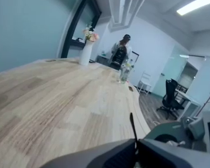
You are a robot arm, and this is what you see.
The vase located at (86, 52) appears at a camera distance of 0.90 m.
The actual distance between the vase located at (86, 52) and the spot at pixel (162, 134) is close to 0.92 m.
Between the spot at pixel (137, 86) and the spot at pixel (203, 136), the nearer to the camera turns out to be the spot at pixel (203, 136).
